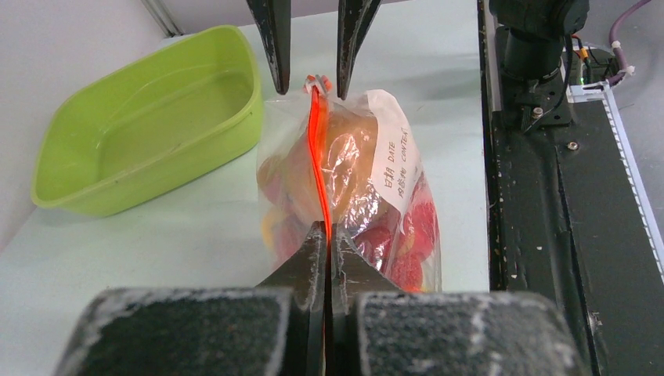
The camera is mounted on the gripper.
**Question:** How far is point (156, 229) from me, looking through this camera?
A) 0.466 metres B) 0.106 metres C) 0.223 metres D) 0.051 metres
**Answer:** A

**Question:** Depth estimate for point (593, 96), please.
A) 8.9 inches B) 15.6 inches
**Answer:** B

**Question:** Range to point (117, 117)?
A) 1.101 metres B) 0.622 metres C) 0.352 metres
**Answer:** B

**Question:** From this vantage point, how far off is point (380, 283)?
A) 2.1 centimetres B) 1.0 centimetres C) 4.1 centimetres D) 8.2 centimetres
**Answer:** D

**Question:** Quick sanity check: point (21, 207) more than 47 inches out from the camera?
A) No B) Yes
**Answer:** A

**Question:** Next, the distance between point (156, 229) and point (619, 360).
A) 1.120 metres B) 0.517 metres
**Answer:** B

